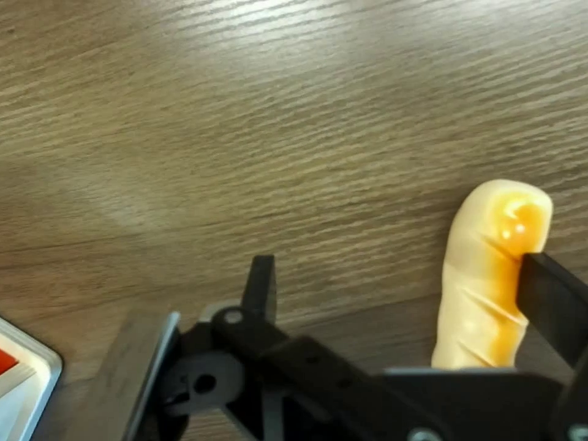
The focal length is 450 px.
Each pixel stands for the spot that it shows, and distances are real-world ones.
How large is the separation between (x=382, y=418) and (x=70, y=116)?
19.4cm

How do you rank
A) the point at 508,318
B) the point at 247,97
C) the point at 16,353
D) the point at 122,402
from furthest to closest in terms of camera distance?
the point at 16,353 → the point at 247,97 → the point at 508,318 → the point at 122,402

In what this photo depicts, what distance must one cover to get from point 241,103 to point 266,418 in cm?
13.1

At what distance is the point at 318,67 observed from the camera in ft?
0.589

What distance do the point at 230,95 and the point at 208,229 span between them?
5.9 cm

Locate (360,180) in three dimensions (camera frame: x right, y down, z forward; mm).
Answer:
(28, -17, 184)

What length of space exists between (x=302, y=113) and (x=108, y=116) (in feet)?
0.286

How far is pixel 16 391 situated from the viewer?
212 millimetres

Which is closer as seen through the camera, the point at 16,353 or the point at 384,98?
the point at 384,98

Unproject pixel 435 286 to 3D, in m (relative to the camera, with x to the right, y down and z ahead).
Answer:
(0.060, 0.028, 0.186)

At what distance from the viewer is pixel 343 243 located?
19.1 centimetres

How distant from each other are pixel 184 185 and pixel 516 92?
14.1cm

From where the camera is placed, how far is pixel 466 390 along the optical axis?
0.291ft

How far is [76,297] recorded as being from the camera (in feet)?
0.744

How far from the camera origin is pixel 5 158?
0.220 metres

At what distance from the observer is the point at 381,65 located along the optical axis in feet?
0.570

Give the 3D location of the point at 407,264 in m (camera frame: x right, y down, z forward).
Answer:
(0.048, 0.019, 0.187)

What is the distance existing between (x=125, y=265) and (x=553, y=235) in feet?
0.615

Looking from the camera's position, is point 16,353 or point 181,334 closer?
point 181,334

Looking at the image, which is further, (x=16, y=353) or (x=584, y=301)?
(x=16, y=353)

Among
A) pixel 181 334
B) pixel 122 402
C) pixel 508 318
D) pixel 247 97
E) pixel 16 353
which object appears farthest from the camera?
pixel 16 353

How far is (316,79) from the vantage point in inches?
7.11

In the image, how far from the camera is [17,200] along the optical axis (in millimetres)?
223
